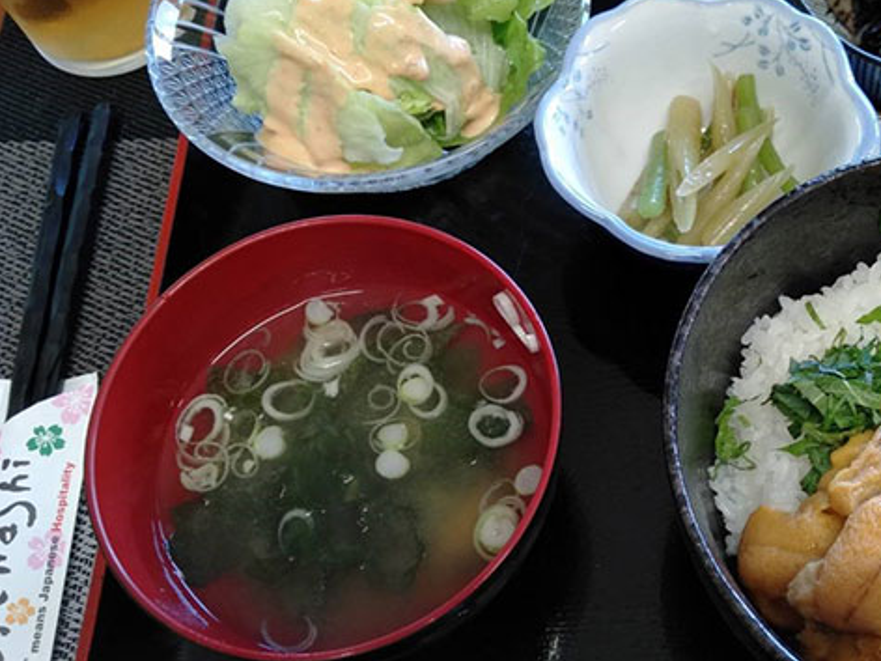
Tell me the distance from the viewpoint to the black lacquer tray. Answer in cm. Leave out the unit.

34.8

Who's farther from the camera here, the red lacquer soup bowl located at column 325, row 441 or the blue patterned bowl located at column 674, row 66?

blue patterned bowl

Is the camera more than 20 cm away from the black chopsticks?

Yes.

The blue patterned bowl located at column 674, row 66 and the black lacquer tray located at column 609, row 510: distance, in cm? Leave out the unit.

14.3

